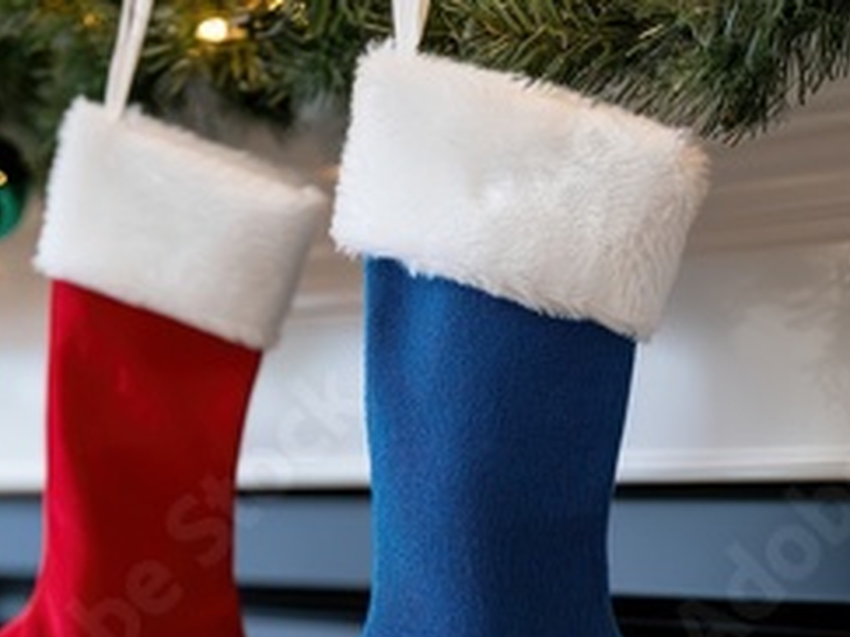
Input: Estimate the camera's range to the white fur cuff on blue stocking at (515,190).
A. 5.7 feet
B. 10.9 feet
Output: A.
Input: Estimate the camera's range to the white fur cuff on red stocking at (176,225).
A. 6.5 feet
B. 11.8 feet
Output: A.
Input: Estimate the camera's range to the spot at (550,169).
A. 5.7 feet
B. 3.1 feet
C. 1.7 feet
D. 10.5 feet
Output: A.
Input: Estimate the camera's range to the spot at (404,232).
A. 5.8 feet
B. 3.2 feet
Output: A.
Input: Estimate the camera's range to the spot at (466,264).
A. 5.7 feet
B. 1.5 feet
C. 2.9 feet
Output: A.
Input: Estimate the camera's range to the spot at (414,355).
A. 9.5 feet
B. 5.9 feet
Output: B.
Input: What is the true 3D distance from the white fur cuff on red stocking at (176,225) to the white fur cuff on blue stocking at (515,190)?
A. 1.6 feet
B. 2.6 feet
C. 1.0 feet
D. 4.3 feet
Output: C.
